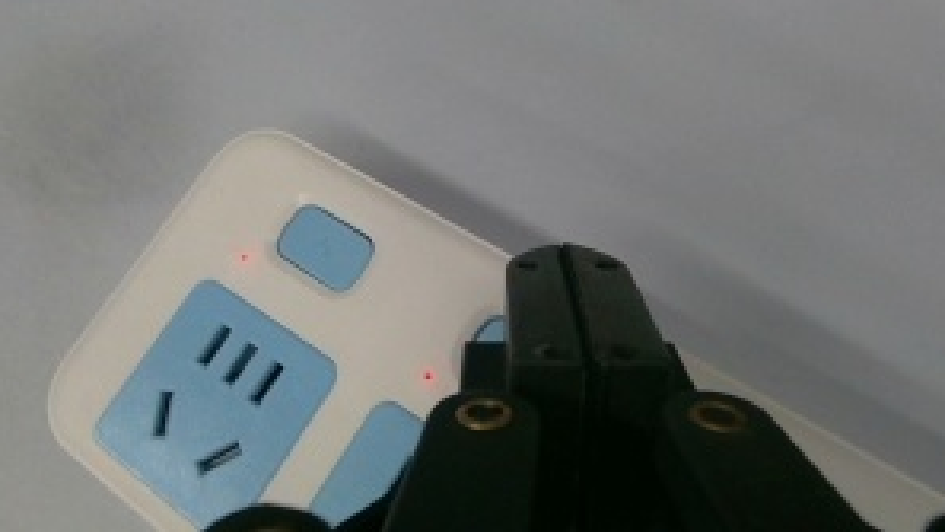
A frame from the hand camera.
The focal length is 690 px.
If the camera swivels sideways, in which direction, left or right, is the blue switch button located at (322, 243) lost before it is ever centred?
Right
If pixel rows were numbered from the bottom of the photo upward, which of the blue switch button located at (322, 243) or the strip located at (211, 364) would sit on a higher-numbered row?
The blue switch button
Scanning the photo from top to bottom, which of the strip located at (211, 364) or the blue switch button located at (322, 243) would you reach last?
The strip
